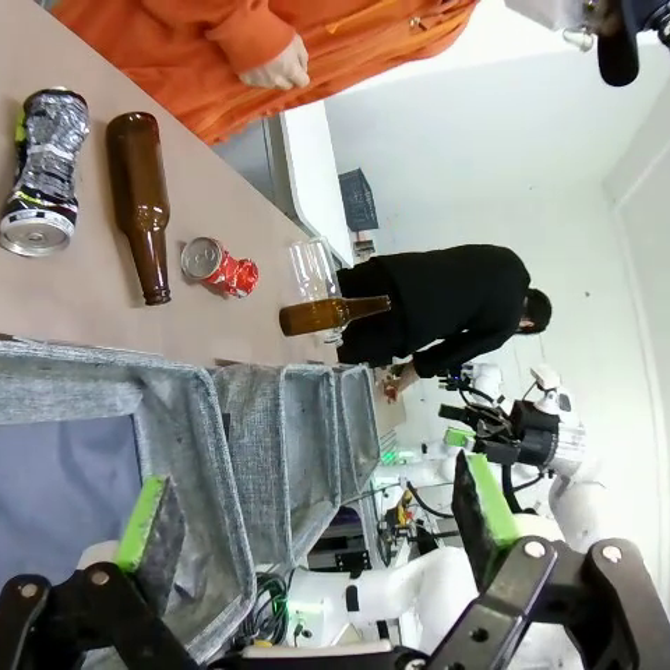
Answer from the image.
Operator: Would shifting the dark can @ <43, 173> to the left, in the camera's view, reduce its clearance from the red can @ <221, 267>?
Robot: no
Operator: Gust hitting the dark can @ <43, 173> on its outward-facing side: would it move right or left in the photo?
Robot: right
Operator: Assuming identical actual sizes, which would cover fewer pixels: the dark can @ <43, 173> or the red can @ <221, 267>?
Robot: the red can
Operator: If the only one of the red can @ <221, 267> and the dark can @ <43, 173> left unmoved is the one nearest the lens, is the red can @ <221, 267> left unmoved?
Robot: no
